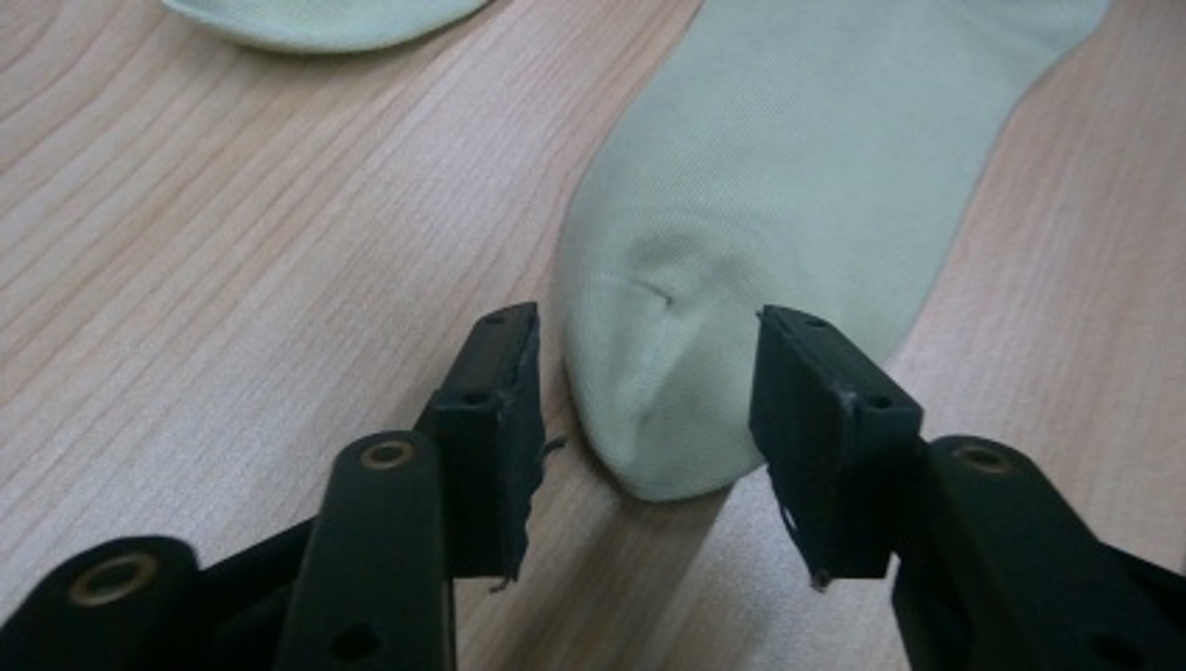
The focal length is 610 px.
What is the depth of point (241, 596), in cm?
6.2
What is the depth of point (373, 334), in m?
0.116
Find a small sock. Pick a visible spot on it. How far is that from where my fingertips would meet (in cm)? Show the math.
Where the fingertips would meet: at (645, 376), depth: about 11.4 cm
Small sock: at (779, 180), depth: about 12.9 cm
Forward = object depth - fingertip depth = 12.9 - 11.4 = 1.5 cm
Right of the fingertips: about 3.0 cm
Down from the fingertips: about -4.1 cm
Total distance = sqrt(forward^2 + right^2 + down^2) = sqrt(1.5^2 + 3.0^2 + (-4.1)^2) = 5.3 cm
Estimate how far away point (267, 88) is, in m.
0.131
